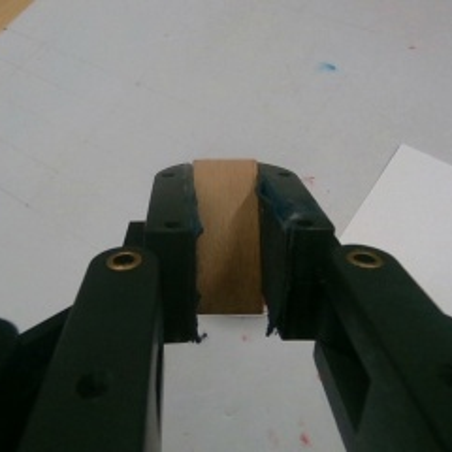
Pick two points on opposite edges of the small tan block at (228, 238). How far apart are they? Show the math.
Physical span ≈ 4.0 cm
Edge pixels: (225, 161), (231, 314)
Apparent span = √((231 - 225)² + (314 - 161)²) = 153 px
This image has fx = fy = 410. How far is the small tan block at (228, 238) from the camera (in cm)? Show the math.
Distance from the camera = focal length · physical span / apparent span = 410 · 4.0 / 153 = 10.7 cm
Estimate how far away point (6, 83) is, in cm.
32.4
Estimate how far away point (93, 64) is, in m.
0.320
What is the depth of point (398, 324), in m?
0.062
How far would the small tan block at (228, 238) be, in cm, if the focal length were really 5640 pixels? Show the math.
Distance from the camera = focal length · physical span / apparent span = 5640 · 4.0 / 153 = 147.5 cm
